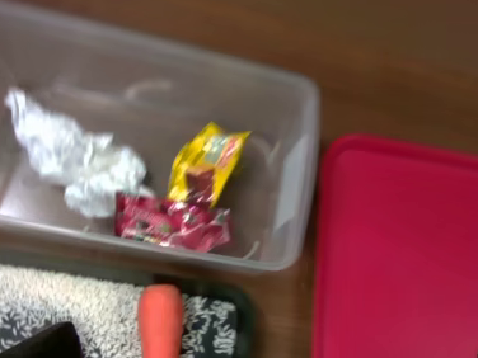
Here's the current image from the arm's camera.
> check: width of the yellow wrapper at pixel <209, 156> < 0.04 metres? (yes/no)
No.
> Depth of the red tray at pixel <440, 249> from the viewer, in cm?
The camera is 46.3 centimetres from the red tray at pixel <440, 249>.
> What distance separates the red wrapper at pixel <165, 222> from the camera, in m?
Estimated at 0.381 metres.
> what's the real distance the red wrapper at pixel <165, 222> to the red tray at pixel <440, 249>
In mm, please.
Looks like 299 millimetres.
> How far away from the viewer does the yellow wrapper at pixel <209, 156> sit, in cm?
Roughly 40.5 centimetres.
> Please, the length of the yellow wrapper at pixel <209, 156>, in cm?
Probably 8.3 centimetres.
